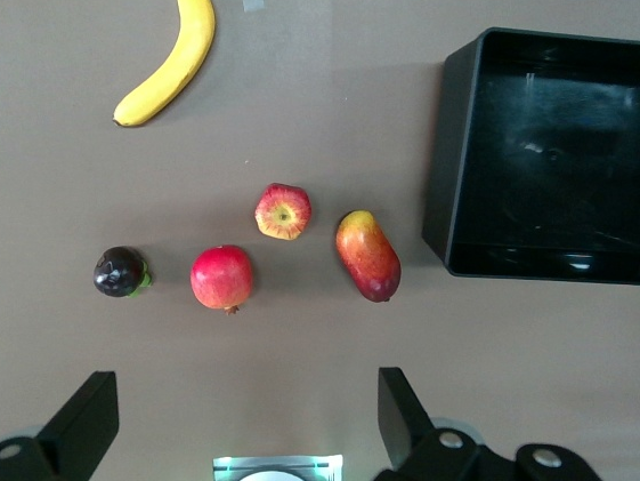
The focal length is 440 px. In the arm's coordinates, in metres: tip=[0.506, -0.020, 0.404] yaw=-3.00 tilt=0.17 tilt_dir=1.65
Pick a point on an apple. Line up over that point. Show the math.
Apple: pixel (283, 207)
Spot straight below the gripper: (272, 186)
Offset right in the image ≈ 0.013 m
Offset up in the image ≈ -0.022 m
Image right, in the arm's axes = (cos(yaw), sin(yaw)) = (cos(-3.00), sin(-3.00)) = (-0.990, -0.141)
Image up, in the arm's axes = (-sin(yaw), cos(yaw)) = (0.141, -0.990)
Move = offset right · image right + offset up · image up = 0.013 · (-0.990, -0.141) + (-0.022) · (0.141, -0.990) = (-0.016, 0.020) m
New position = tip + move = (0.506, -0.020) + (-0.016, 0.020) = (0.490, 0.000) m
Distance to move = √((-0.016)² + 0.020²) = 0.026 m
Already lined up (within 0.02 m)? 0.026 ≥ 0.02, so no
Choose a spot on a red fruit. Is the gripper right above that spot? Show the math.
Red fruit: pixel (223, 269)
Spot straight below the gripper: (272, 186)
Offset right in the image ≈ -0.060 m
Offset up in the image ≈ -0.095 m
Image right, in the arm's axes = (cos(yaw), sin(yaw)) = (cos(-3.00), sin(-3.00)) = (-0.990, -0.141)
Image up, in the arm's axes = (-sin(yaw), cos(yaw)) = (0.141, -0.990)
Move = offset right · image right + offset up · image up = -0.060 · (-0.990, -0.141) + (-0.095) · (0.141, -0.990) = (0.046, 0.103) m
New position = tip + move = (0.506, -0.020) + (0.046, 0.103) = (0.552, 0.083) m
Distance to move = √(0.046² + 0.103²) = 0.113 m
Lined up (within 0.02 m)? 0.113 ≥ 0.02, so no
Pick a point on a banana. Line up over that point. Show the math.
Banana: pixel (156, 91)
Spot straight below the gripper: (272, 186)
Offset right in the image ≈ -0.129 m
Offset up in the image ≈ 0.109 m
Image right, in the arm's axes = (cos(yaw), sin(yaw)) = (cos(-3.00), sin(-3.00)) = (-0.990, -0.141)
Image up, in the arm's axes = (-sin(yaw), cos(yaw)) = (0.141, -0.990)
Move = offset right · image right + offset up · image up = -0.129 · (-0.990, -0.141) + 0.109 · (0.141, -0.990) = (0.143, -0.090) m
New position = tip + move = (0.506, -0.020) + (0.143, -0.090) = (0.649, -0.110) m
Distance to move = √(0.143² + (-0.090)²) = 0.169 m
Already lined up (within 0.02 m)? 0.169 ≥ 0.02, so no
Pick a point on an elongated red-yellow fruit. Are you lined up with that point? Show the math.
Elongated red-yellow fruit: pixel (370, 258)
Spot straight below the gripper: (272, 186)
Offset right in the image ≈ 0.116 m
Offset up in the image ≈ -0.088 m
Image right, in the arm's axes = (cos(yaw), sin(yaw)) = (cos(-3.00), sin(-3.00)) = (-0.990, -0.141)
Image up, in the arm's axes = (-sin(yaw), cos(yaw)) = (0.141, -0.990)
Move = offset right · image right + offset up · image up = 0.116 · (-0.990, -0.141) + (-0.088) · (0.141, -0.990) = (-0.127, 0.071) m
New position = tip + move = (0.506, -0.020) + (-0.127, 0.071) = (0.379, 0.051) m
Distance to move = √((-0.127)² + 0.071²) = 0.145 m
Lined up (within 0.02 m)? 0.145 ≥ 0.02, so no
